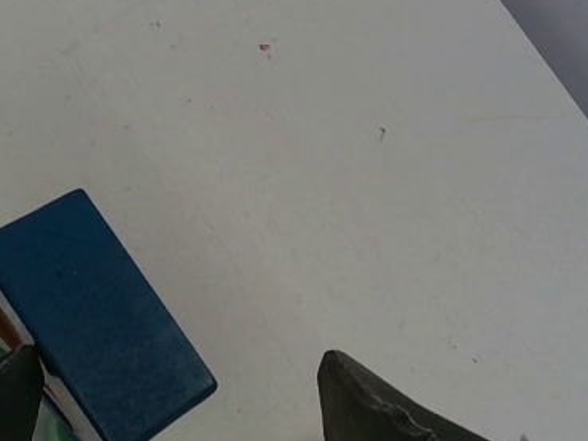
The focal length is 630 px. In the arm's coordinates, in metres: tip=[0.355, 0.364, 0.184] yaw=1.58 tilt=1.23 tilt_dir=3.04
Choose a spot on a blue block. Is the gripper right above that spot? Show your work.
Blue block: at (125, 366)
Spot straight below the gripper: (178, 365)
Error right in the image ≈ -0.014 m
Error up in the image ≈ -0.003 m
Image right, in the arm's axes = (cos(yaw), sin(yaw)) = (cos(1.58), sin(1.58)) = (-0.009, 1.000)
Image up, in the arm's axes = (-sin(yaw), cos(yaw)) = (-1.000, -0.009)
Move = error right × image right + error up × image up = -0.014 × (-0.009, 1.000) + (-0.003) × (-1.000, -0.009) = (0.003, -0.014) m
Goal = tip + move = (0.355, 0.364) + (0.003, -0.014) = (0.358, 0.350) m
Distance to move = √(0.003² + (-0.014)²) = 0.014 m
Lined up (within 0.02 m)? 0.014 < 0.02, so yes
